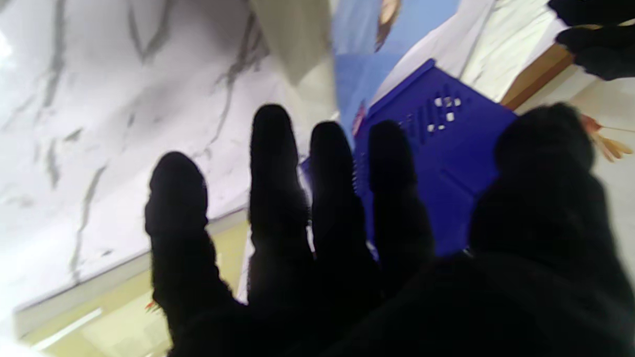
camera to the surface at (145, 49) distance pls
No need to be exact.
About 10cm from the camera.
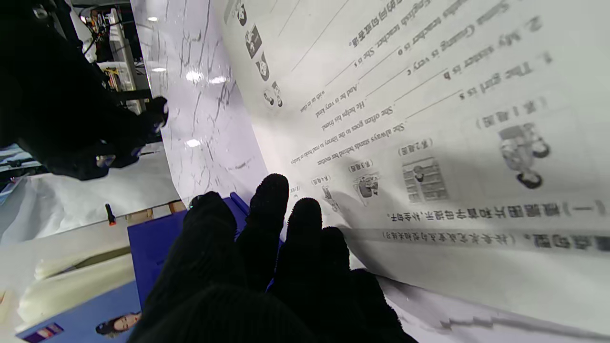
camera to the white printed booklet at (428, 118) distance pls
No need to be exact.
About 10cm from the camera.
